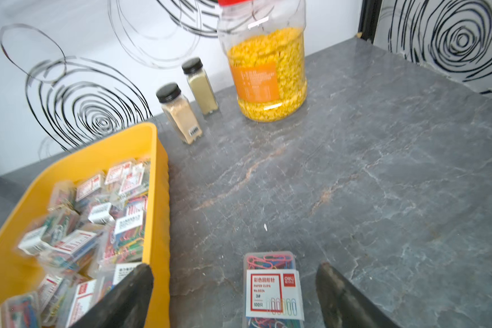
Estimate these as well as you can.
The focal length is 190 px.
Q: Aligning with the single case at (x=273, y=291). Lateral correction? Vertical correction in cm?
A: 3.5 right / 8.5 down
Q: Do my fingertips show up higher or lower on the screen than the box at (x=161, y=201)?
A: Lower
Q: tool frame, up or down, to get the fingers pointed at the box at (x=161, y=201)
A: down
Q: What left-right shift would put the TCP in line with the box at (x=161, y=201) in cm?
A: 10.2 left
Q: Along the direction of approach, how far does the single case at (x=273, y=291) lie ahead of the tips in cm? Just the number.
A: 4.4
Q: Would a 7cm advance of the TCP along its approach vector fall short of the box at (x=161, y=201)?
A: Yes
